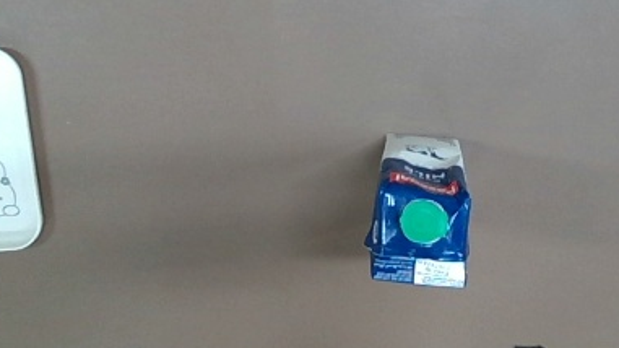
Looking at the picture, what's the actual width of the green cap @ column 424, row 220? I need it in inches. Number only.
1.4
